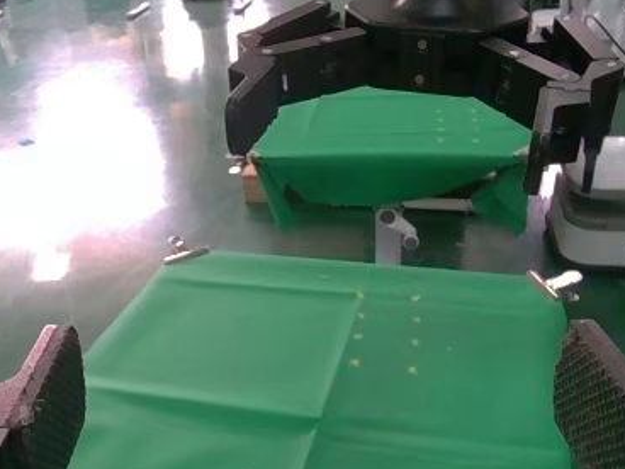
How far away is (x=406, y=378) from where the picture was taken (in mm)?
893

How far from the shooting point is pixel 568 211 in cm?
234.0

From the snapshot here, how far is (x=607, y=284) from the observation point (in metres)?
2.192

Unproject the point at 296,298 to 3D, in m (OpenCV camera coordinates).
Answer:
(-0.024, 0.091, 1.037)

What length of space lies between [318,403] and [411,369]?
134mm

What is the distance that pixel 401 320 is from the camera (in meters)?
1.002

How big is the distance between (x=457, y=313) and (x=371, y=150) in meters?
0.623

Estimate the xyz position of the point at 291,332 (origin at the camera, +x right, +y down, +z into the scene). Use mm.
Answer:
(-29, 129, 964)

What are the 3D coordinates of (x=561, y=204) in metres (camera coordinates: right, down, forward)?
(0.781, -0.088, 2.400)

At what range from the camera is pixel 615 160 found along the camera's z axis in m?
2.275

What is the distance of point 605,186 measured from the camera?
2227 mm

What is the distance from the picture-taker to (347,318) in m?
0.999

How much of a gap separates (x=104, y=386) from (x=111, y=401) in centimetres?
3.0

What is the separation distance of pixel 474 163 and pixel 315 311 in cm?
69.7

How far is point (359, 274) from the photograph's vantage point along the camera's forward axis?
1.101 metres

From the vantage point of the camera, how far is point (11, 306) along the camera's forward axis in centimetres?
219.1

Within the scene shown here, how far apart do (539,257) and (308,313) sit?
153.8 centimetres

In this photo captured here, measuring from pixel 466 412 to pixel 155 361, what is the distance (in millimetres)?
376
